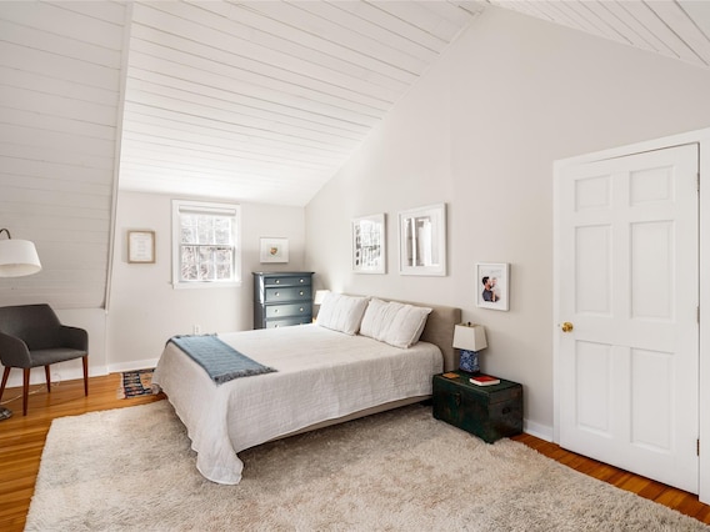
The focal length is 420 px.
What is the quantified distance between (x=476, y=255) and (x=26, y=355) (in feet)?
12.8

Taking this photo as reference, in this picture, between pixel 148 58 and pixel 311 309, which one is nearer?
pixel 148 58

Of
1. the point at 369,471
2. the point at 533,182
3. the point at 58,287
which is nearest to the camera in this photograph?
the point at 369,471

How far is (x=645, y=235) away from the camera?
2445 mm

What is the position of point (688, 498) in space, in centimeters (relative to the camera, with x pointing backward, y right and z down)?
(-223, 180, 126)

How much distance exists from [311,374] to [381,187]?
7.75 feet

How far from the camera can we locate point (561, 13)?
2075mm

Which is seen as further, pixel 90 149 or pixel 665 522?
pixel 90 149

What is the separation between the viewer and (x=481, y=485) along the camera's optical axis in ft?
7.74

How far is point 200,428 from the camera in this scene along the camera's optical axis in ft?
8.43

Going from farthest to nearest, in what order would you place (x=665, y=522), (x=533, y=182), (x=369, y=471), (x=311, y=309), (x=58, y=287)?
1. (x=311, y=309)
2. (x=58, y=287)
3. (x=533, y=182)
4. (x=369, y=471)
5. (x=665, y=522)

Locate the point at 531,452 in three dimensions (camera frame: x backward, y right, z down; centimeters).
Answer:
(-275, 118, 124)

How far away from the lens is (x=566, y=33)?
2.78 m

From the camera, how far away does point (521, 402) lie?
310cm

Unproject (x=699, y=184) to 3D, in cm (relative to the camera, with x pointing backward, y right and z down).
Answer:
(-221, 185, -44)

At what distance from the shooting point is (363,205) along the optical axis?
4839 millimetres

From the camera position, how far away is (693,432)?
225 centimetres

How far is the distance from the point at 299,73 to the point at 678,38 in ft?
9.01

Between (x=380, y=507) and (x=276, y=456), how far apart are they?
0.88 m

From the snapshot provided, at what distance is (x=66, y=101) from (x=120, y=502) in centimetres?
263

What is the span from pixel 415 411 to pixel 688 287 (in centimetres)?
214

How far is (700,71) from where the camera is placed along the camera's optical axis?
7.23 ft

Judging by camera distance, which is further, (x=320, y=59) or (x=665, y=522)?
(x=320, y=59)
